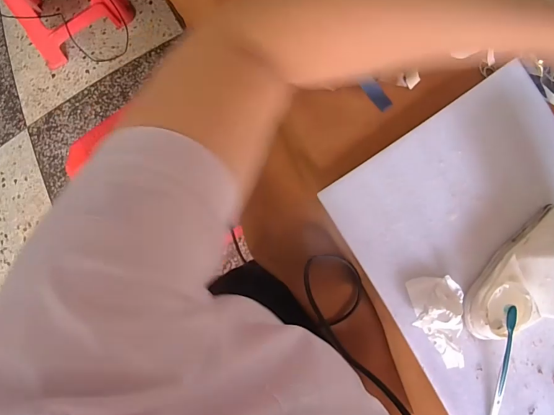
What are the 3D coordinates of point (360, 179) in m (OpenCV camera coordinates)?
(0.093, -0.031, 0.422)

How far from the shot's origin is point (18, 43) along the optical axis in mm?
1166

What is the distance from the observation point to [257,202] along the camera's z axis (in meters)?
0.508

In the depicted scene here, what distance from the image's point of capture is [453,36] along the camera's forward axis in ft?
1.450

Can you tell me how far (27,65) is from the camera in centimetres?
115.1

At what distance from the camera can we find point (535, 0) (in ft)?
1.259

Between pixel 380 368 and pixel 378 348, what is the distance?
1.15 inches

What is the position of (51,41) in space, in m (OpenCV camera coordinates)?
(-0.766, -0.561, 1.051)

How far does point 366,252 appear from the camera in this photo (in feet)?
1.348

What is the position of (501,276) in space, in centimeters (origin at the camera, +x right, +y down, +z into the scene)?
(26.1, 8.4, 38.5)

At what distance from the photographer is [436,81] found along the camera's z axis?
1.473 ft

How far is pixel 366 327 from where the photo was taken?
1.680 feet

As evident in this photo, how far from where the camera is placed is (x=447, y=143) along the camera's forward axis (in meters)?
0.433
